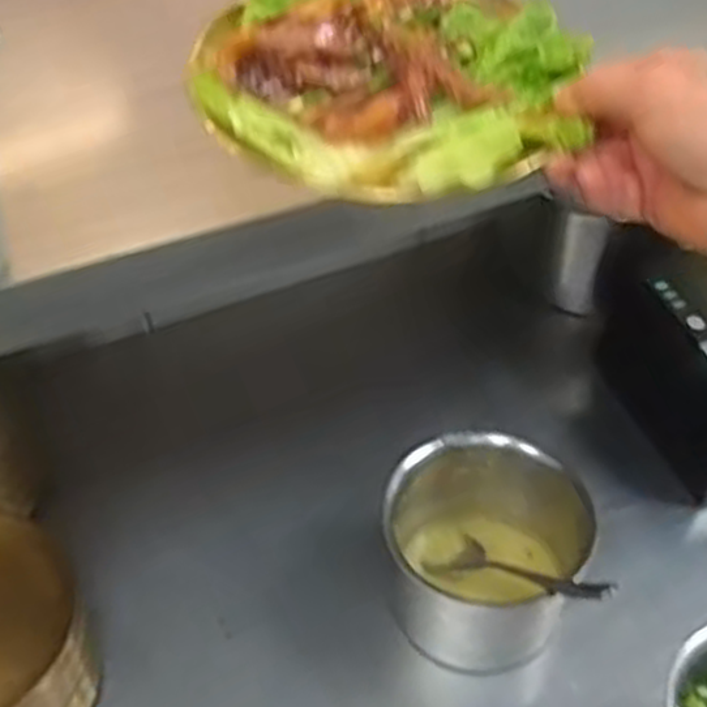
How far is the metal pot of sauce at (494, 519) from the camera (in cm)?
66.7
